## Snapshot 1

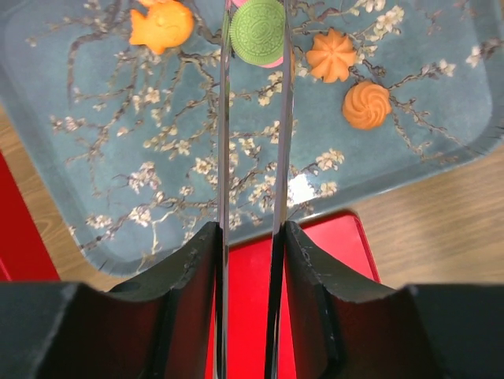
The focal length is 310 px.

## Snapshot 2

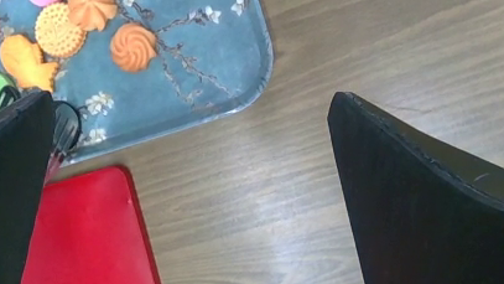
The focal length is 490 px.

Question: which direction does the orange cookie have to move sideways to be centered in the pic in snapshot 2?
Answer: right

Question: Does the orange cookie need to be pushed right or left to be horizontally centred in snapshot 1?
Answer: left

